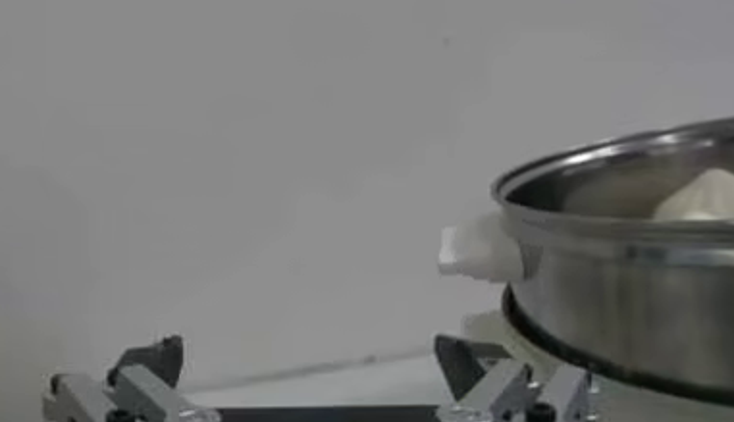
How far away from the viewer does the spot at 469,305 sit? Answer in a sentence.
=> The camera depth at the spot at 469,305 is 71.1cm.
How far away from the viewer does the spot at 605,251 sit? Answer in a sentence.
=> The camera depth at the spot at 605,251 is 28.1cm.
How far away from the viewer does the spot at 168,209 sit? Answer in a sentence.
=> The camera depth at the spot at 168,209 is 66.6cm.
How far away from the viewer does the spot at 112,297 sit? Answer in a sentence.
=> The camera depth at the spot at 112,297 is 68.1cm.
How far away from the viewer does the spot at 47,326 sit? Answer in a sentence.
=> The camera depth at the spot at 47,326 is 68.2cm.
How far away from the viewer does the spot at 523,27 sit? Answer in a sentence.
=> The camera depth at the spot at 523,27 is 65.5cm.
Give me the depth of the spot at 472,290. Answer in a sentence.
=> Along the camera's viewing axis, the spot at 472,290 is 70.7cm out.
